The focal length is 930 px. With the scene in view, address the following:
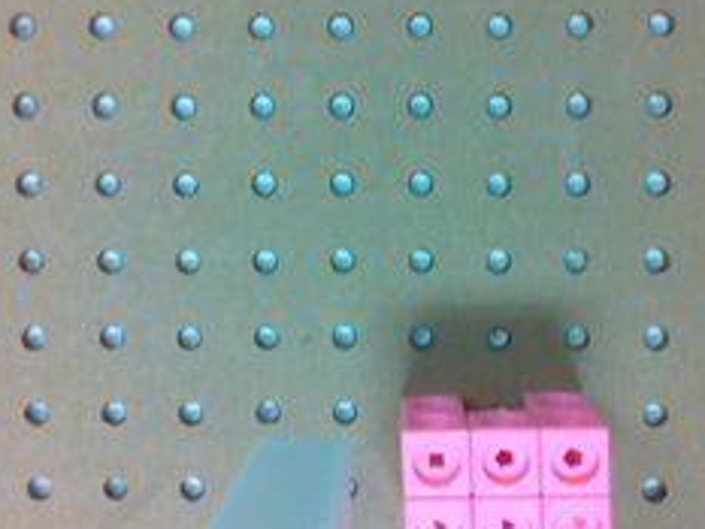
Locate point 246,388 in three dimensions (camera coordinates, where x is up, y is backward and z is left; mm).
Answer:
(-40, -308, 34)

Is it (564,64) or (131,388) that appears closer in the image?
(564,64)

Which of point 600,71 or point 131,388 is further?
point 131,388

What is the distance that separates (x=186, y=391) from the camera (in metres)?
0.309

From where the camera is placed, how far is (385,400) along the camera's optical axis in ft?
1.001

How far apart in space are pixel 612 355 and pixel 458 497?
7.5 cm

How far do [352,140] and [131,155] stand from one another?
0.071 m

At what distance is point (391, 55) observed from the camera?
29.2cm

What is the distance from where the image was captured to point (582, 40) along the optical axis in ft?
0.944

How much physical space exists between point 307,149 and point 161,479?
0.389 ft

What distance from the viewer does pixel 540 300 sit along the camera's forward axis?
11.74 inches

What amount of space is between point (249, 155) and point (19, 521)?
143 mm

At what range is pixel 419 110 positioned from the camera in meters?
0.295

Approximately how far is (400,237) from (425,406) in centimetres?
5.4

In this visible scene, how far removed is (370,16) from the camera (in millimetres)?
291

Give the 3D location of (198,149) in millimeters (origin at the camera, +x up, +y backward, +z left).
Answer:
(37, -300, 49)

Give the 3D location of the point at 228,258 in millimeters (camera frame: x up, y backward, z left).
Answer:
(2, -303, 40)

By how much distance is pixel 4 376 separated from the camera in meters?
0.312

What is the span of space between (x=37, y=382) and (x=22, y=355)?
0.010m

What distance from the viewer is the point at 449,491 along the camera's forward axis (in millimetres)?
262
